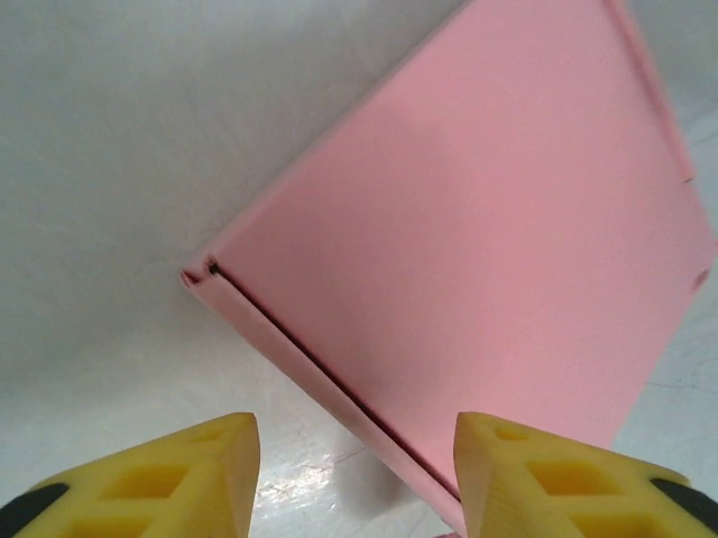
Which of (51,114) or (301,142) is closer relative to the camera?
(51,114)

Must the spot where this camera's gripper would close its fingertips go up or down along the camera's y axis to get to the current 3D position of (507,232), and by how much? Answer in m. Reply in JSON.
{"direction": "up", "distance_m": 0.046}

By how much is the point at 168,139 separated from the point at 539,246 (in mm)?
113

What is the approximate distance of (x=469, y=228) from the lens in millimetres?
124

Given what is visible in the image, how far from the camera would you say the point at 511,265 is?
5.17 inches

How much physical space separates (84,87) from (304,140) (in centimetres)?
6.0

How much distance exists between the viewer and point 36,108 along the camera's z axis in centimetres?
10.6

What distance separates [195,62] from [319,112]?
3.8cm

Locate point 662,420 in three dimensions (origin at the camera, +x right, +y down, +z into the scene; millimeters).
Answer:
(166, 81, 234)

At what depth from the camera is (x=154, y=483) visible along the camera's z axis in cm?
7.2

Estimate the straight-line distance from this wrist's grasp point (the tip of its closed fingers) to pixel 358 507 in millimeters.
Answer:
75

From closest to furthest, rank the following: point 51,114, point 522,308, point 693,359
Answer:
point 51,114, point 522,308, point 693,359

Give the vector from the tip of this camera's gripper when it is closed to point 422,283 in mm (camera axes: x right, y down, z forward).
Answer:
(18, -32, 25)

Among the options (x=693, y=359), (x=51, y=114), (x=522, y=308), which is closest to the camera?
(x=51, y=114)

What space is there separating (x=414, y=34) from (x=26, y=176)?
0.127 m

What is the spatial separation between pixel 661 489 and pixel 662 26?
0.247 m

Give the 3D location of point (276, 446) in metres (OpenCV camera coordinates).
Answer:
(-0.024, 0.055, 0.137)

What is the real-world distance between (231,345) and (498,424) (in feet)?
0.259

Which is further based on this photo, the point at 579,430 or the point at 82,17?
the point at 579,430

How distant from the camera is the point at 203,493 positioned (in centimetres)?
6.3

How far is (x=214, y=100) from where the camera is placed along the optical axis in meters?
0.125

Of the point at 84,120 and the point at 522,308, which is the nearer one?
the point at 84,120

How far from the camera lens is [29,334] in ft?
0.353

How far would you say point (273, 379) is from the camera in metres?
0.136

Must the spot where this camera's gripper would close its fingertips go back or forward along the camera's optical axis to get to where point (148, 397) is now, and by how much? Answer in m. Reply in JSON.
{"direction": "forward", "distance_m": 0.027}

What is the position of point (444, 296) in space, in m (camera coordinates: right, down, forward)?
(0.025, 0.007, 0.121)

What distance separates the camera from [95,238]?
0.113 metres
